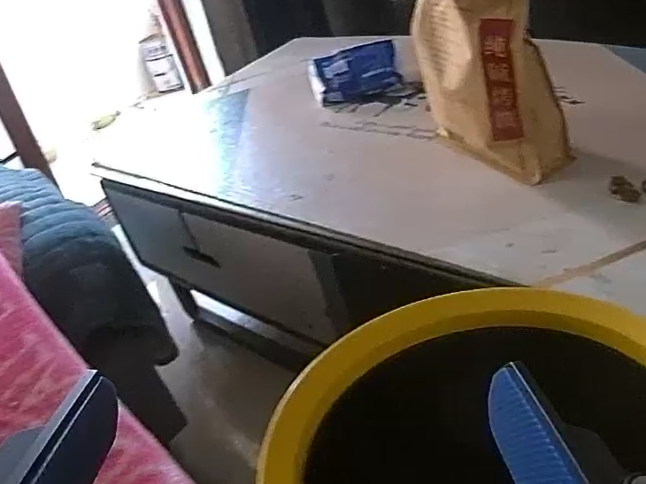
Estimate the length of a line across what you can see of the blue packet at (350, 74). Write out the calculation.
Real size ≈ 15.3 cm
Edges: (312, 84), (396, 63)
Apparent size = √((396 - 312)² + (84 - 63)²) = 87 px
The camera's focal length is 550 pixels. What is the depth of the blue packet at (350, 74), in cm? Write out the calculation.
Distance from the camera = focal length · real size / apparent size = 550 · 15.3 / 87 = 96.7 cm
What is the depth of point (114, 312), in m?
0.756
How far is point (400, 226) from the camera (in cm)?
60.3
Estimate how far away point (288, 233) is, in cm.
68.9
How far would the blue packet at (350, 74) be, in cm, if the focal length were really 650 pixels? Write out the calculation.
Distance from the camera = focal length · real size / apparent size = 650 · 15.3 / 87 = 114.3 cm
